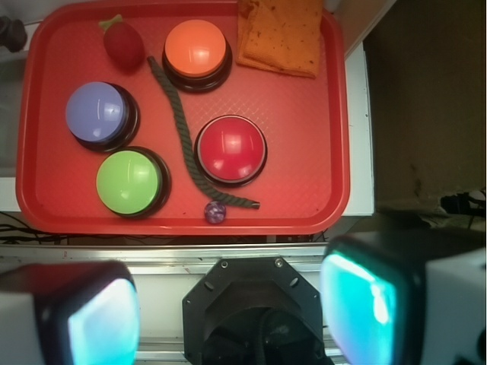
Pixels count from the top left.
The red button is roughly 3 inches across.
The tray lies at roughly 12 inches from the camera.
